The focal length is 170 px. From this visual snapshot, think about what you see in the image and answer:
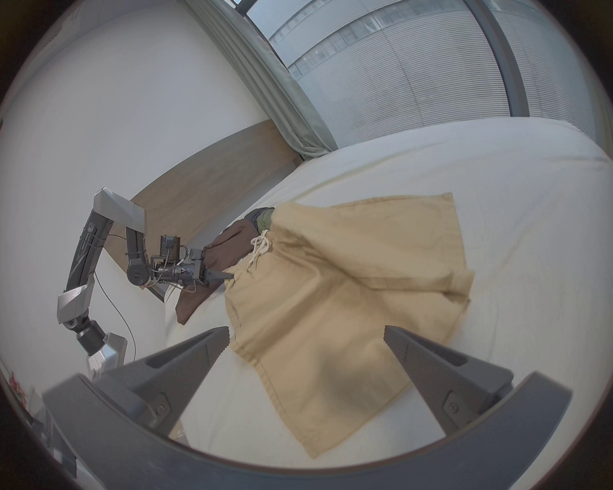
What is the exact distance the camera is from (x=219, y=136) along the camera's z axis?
35.36 inches

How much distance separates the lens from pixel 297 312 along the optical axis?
0.218 meters

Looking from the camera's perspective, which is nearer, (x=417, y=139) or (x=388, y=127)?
(x=417, y=139)

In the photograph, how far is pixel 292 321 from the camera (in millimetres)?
216

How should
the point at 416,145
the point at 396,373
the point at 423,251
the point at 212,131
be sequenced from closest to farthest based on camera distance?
the point at 396,373 → the point at 423,251 → the point at 416,145 → the point at 212,131

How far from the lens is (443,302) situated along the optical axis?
0.387 feet

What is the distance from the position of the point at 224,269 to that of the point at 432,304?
0.478 meters

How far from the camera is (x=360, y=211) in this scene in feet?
1.123

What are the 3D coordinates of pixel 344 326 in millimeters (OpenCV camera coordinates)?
(47, 98, 186)

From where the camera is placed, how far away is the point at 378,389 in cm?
11.5

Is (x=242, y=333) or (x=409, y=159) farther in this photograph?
(x=409, y=159)

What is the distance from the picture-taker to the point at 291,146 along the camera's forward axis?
117.8 cm

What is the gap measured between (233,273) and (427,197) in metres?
0.476

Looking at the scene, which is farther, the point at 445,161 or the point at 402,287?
the point at 445,161

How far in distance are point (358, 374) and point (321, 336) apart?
2.62 inches

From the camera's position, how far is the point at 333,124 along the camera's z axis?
42.46 inches

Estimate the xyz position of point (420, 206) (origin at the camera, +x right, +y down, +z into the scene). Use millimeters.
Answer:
(208, -72, 260)

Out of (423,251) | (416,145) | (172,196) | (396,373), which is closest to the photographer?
(396,373)

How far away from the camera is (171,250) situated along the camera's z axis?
1.092ft

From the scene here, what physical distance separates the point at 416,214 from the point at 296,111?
1214mm

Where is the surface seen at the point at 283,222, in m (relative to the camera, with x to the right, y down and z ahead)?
(-0.045, -0.046, 0.334)

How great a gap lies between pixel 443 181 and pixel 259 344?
450 millimetres

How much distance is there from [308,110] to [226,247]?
3.658 feet
